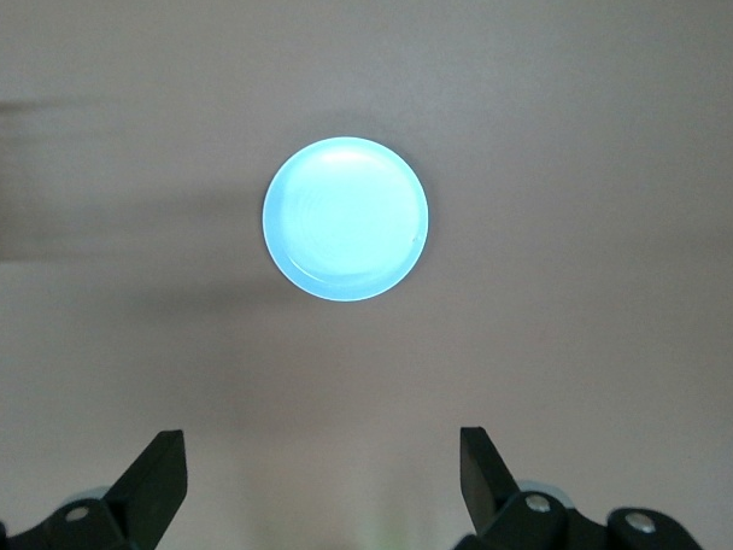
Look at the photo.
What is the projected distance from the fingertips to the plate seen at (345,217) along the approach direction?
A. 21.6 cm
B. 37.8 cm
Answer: B
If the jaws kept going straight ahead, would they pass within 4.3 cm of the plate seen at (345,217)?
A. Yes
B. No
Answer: B
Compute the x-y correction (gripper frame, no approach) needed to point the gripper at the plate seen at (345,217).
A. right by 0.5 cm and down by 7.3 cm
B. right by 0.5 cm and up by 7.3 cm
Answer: B
